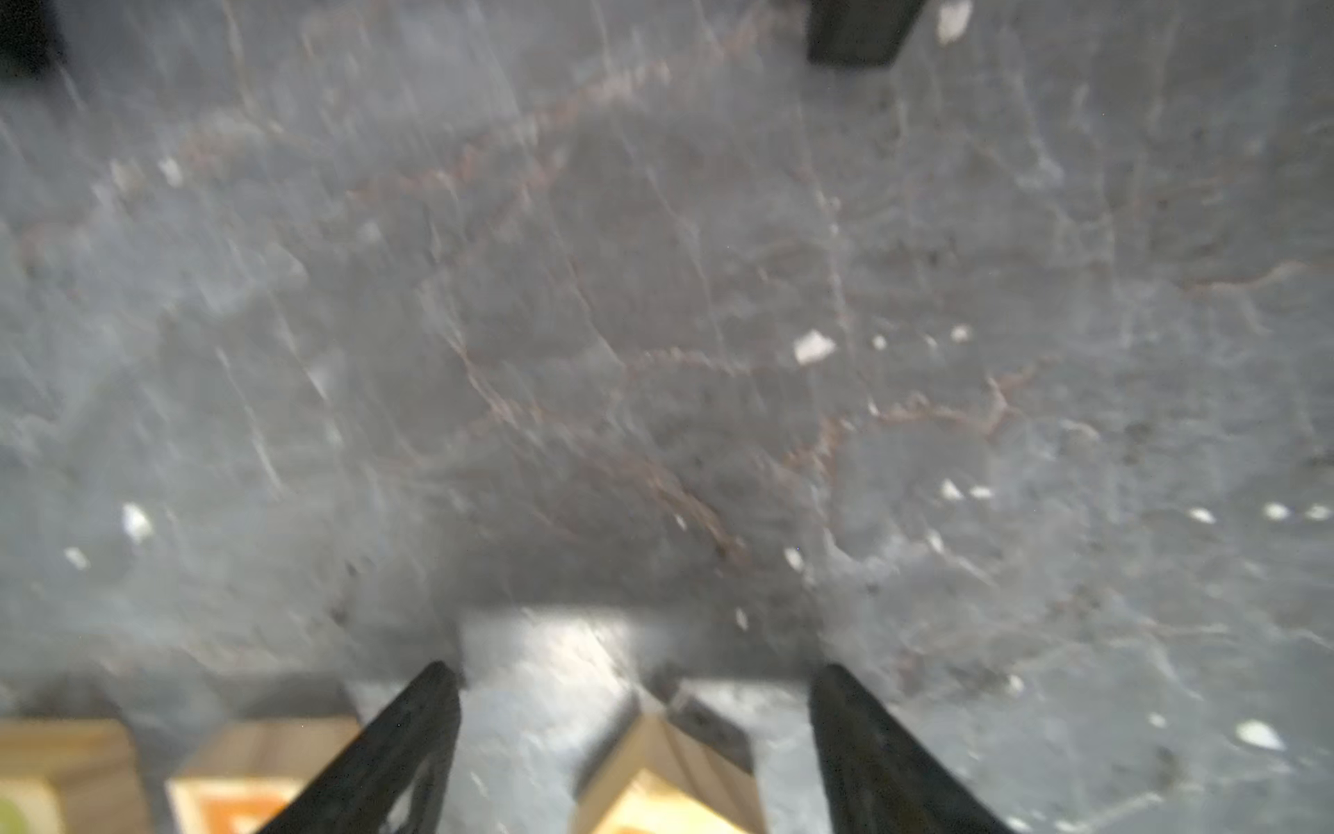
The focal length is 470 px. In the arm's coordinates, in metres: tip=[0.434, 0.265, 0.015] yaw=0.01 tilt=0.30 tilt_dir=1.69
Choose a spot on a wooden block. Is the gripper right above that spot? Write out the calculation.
Wooden block: pixel (664, 786)
Spot straight below the gripper: (645, 678)
Offset right in the image ≈ 0.004 m
Offset up in the image ≈ -0.011 m
Image right, in the arm's axes = (cos(yaw), sin(yaw)) = (cos(0.01), sin(0.01)) = (1.000, 0.010)
Image up, in the arm's axes = (-sin(yaw), cos(yaw)) = (-0.010, 1.000)
Move = offset right × image right + offset up × image up = 0.004 × (1.000, 0.010) + (-0.011) × (-0.010, 1.000) = (0.004, -0.011) m
Goal = tip + move = (0.434, 0.265) + (0.004, -0.011) = (0.438, 0.254) m
Distance to move = √(0.004² + (-0.011)²) = 0.012 m
Lined up (within 0.02 m)? 0.012 < 0.02, so yes
